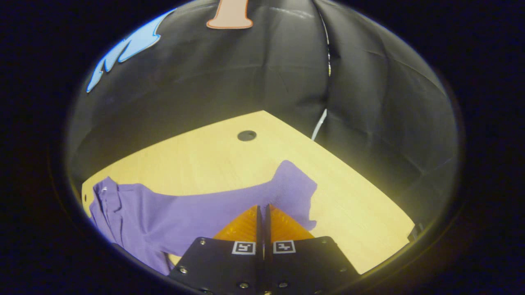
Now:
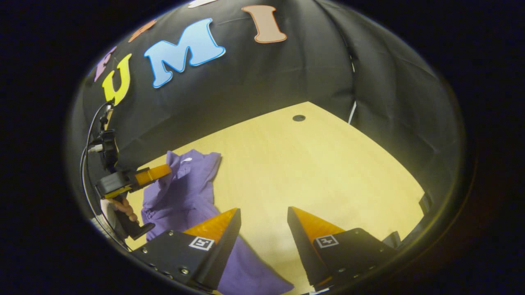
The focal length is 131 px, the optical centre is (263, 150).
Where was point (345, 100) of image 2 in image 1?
[312, 111]
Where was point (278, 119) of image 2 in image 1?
[217, 136]
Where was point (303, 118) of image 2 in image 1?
[253, 135]
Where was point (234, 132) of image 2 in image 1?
[158, 154]
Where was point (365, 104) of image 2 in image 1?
[339, 116]
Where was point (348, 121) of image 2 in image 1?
[311, 137]
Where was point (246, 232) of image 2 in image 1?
out of view
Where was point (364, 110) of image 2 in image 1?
[335, 123]
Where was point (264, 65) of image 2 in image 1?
[208, 57]
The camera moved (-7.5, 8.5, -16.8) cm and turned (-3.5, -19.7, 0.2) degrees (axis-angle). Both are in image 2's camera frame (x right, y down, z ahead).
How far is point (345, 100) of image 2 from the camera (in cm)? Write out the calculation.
Match in image 1: (312, 111)
Lens distortion: too large to triangulate
Depth ≈ 57.0 cm
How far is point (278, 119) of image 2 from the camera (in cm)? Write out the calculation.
Match in image 1: (217, 136)
Lens distortion: too large to triangulate
Depth ≈ 56.0 cm
